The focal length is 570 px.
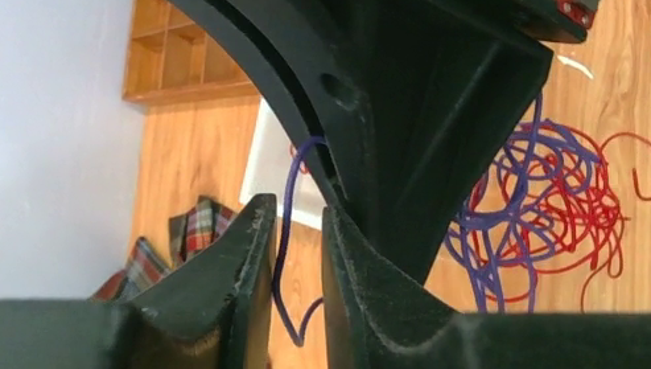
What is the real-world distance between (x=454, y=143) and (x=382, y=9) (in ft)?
0.157

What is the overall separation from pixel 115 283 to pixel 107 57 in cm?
31.6

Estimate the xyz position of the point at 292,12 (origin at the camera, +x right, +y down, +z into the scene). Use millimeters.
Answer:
(-6, -30, 96)

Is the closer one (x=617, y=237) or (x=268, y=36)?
(x=268, y=36)

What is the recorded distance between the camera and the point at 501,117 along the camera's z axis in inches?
5.82

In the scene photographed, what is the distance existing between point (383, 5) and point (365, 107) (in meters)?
0.021

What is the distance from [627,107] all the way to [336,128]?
1.275 ft

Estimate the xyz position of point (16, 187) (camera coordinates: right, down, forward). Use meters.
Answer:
(-0.384, 0.003, 0.689)

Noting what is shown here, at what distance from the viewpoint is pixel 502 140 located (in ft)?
0.498

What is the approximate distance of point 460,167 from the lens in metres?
0.153

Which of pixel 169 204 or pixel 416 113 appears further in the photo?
pixel 169 204

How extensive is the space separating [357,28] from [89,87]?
73.3 centimetres

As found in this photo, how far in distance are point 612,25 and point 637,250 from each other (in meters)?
0.174

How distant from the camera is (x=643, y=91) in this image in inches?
17.03

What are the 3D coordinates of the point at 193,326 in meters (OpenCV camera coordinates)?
(-0.017, 0.017, 0.072)

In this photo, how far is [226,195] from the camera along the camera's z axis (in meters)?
0.700

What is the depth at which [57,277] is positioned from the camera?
73.9 cm

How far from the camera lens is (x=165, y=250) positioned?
2.494 feet

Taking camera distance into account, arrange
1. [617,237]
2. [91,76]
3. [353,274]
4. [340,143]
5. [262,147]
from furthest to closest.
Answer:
[91,76]
[262,147]
[617,237]
[340,143]
[353,274]

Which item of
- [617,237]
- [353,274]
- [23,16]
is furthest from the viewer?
[23,16]

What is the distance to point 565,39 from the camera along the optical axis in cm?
13.7

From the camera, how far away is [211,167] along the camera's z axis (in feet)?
2.373

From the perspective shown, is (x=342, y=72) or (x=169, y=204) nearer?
(x=342, y=72)
